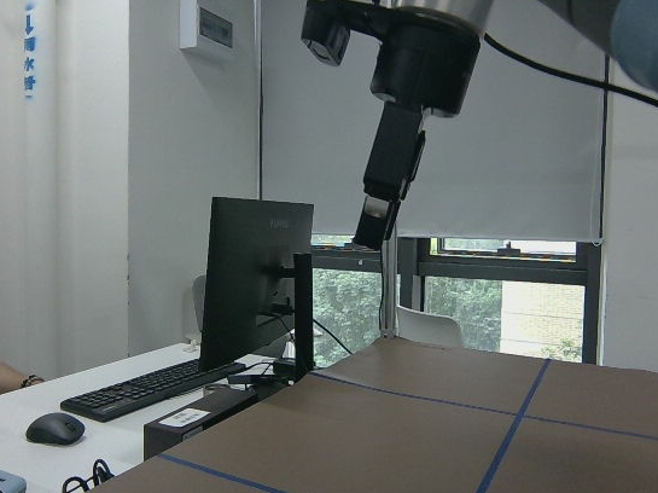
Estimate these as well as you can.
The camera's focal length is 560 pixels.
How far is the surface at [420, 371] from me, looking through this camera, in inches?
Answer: about 44.8 inches
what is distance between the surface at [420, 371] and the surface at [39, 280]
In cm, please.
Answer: about 191.5 centimeters
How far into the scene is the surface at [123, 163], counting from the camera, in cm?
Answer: about 229.7 centimeters
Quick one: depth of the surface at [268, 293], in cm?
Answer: about 122.5 centimeters
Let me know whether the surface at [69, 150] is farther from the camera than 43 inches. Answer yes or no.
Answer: yes
